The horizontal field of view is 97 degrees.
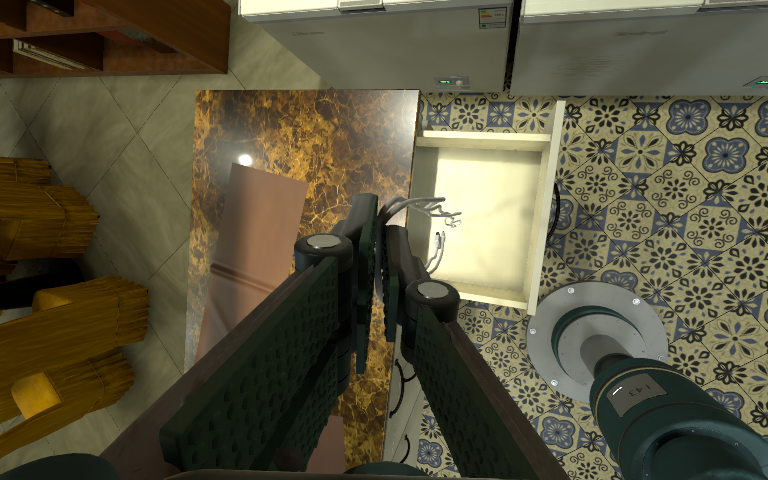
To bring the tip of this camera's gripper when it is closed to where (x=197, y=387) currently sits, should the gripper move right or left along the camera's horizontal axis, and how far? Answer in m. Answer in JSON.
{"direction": "left", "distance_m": 0.029}

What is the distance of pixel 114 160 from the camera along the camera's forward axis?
239.6cm

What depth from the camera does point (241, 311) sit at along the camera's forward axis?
3.268 ft

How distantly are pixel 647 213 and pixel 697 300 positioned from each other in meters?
0.417

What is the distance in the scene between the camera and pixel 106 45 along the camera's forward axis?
7.386ft

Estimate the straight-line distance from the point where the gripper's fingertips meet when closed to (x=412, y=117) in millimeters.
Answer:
711

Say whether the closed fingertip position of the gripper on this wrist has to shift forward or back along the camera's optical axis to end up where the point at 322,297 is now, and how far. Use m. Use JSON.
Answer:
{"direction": "back", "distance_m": 0.076}

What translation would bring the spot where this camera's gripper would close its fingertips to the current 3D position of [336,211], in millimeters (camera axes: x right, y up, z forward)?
(-120, 85, 713)

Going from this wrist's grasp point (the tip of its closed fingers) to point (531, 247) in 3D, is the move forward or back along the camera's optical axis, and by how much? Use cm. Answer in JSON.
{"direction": "forward", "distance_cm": 68.8}

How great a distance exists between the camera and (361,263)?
0.406 ft

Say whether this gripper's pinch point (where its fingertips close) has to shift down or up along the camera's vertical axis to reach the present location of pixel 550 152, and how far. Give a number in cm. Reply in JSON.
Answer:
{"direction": "up", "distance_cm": 20.4}

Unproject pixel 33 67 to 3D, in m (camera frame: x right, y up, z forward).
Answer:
(-2.518, 1.239, 2.471)

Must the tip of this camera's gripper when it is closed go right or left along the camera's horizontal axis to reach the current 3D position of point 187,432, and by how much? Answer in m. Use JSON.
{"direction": "left", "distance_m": 0.027}

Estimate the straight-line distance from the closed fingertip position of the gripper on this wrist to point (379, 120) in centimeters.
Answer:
73.0

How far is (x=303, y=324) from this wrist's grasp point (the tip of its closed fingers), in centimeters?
8.9

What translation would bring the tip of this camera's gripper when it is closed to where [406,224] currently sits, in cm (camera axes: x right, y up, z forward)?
(5.8, 4.9, 66.3)

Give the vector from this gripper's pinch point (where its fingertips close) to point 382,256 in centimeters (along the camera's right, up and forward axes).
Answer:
(0.2, 0.2, 1.8)

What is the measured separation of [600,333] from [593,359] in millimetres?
189

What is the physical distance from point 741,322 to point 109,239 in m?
3.607

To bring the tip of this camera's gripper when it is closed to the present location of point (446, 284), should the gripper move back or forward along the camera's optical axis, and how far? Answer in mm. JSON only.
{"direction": "back", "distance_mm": 47}
